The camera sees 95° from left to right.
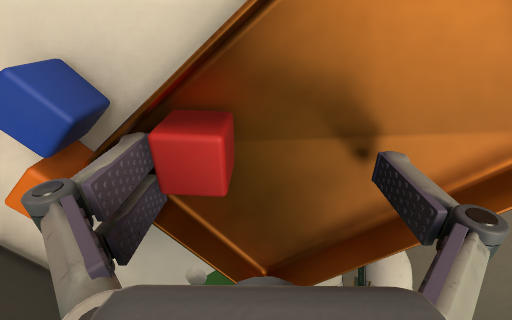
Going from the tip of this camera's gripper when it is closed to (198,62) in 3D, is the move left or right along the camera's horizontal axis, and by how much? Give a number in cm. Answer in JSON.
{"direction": "left", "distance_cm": 3.1}

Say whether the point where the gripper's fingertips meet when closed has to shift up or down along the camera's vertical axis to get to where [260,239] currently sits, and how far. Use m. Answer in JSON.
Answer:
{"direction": "down", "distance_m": 0.057}

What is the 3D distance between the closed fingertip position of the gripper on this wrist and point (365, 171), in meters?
0.064

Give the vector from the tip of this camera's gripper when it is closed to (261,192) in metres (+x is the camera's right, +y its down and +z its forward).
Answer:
(-0.001, 0.018, 0.025)

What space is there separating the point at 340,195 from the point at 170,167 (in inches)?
4.29

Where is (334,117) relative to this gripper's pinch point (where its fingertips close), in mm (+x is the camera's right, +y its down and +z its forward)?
(38, -27, -4)

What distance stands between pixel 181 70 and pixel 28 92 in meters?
0.066

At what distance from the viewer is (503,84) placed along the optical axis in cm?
11.6

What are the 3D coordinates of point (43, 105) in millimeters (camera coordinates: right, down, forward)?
(-91, -23, 101)

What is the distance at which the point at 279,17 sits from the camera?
0.105 metres

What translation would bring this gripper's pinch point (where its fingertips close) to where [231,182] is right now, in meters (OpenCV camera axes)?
(-0.021, 0.011, 0.022)

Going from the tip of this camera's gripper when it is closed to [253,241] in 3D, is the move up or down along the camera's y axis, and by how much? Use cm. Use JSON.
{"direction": "down", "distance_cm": 6.0}

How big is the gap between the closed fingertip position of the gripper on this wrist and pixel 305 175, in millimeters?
32

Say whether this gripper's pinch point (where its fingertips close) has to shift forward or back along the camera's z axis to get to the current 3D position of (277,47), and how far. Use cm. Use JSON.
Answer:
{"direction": "back", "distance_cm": 2.1}

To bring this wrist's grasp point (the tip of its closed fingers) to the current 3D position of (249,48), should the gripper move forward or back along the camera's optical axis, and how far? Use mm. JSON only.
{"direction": "back", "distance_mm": 20}

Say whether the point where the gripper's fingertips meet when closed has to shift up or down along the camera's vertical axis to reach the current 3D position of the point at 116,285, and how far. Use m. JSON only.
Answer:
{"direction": "down", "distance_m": 0.026}

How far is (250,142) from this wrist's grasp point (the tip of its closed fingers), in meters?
0.018

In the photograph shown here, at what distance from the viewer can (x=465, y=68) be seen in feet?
0.371

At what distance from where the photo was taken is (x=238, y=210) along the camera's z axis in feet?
0.548
